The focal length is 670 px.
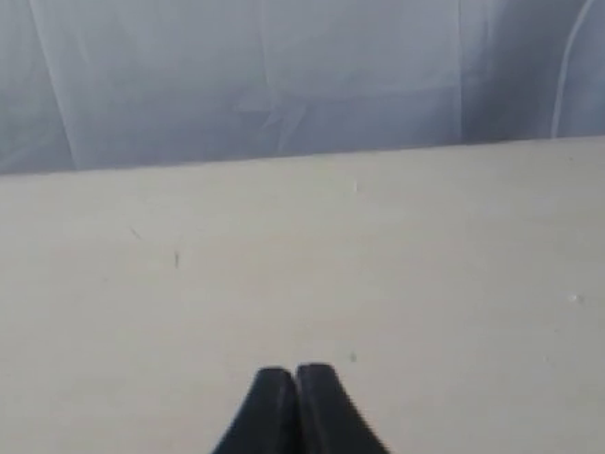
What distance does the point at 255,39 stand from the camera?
2.591 ft

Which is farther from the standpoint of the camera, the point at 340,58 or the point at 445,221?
the point at 340,58

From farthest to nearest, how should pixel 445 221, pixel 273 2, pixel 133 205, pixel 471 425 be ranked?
pixel 273 2
pixel 133 205
pixel 445 221
pixel 471 425

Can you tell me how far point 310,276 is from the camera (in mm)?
499

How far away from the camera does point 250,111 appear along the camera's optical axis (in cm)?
83.1

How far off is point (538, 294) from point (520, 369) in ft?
0.27

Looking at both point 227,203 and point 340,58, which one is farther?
point 340,58

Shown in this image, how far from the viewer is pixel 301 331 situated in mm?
443

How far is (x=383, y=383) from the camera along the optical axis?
397 mm

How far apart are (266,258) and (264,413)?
42.6 centimetres

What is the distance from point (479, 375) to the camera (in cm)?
40.1

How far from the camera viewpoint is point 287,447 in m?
0.09

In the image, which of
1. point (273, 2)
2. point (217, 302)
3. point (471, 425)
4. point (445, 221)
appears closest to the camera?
point (471, 425)

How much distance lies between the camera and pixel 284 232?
0.56m

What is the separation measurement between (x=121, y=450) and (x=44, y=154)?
598mm

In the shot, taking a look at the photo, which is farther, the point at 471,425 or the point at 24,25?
the point at 24,25

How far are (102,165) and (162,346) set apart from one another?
497mm

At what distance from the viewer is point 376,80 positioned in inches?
31.82

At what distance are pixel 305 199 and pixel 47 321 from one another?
0.806 ft

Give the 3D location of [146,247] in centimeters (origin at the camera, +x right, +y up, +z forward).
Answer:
(-12.7, -1.7, 54.6)

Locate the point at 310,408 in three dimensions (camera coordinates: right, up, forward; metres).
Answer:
(0.001, -0.026, 0.098)

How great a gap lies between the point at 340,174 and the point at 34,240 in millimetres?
281

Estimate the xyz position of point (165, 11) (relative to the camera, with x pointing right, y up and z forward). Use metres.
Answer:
(-0.158, 0.247, 0.781)
